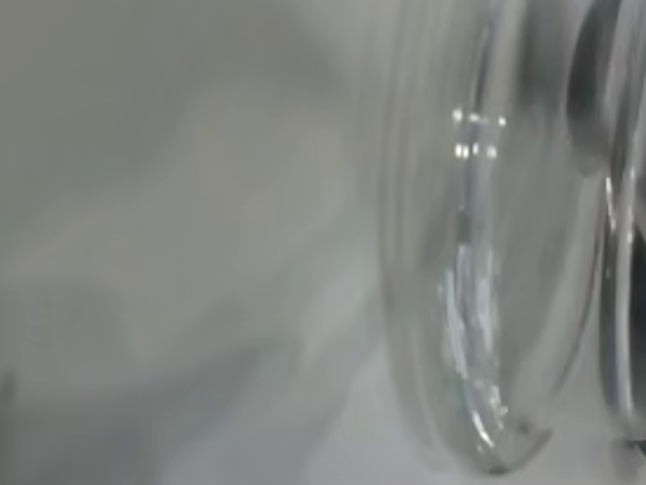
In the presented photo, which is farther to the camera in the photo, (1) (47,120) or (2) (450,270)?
(2) (450,270)

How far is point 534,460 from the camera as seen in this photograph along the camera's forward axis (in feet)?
0.828

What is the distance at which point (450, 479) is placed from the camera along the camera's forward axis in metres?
0.209

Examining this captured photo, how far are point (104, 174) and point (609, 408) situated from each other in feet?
0.680

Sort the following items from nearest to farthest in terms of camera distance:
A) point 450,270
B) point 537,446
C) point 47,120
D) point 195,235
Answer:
point 47,120 → point 195,235 → point 450,270 → point 537,446

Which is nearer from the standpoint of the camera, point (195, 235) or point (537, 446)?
point (195, 235)

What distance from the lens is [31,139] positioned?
0.337 ft

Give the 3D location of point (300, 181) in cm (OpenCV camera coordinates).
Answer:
(-0.2, -0.6, 14.6)

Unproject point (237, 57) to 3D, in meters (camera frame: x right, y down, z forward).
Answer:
(-0.008, -0.017, 0.130)

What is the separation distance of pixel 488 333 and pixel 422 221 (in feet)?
0.108

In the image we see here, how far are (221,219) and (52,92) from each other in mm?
30

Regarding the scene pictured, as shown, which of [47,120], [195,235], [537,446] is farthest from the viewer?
[537,446]

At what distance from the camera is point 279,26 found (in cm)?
13.7

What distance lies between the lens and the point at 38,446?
0.109 metres

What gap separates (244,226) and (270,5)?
0.021 meters

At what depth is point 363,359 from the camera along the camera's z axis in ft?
0.557

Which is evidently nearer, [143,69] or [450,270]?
[143,69]

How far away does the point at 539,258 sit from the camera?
223mm

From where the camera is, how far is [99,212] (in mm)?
112

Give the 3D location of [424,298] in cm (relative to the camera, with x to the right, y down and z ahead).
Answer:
(1.3, 0.7, 18.7)

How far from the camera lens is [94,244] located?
0.368ft
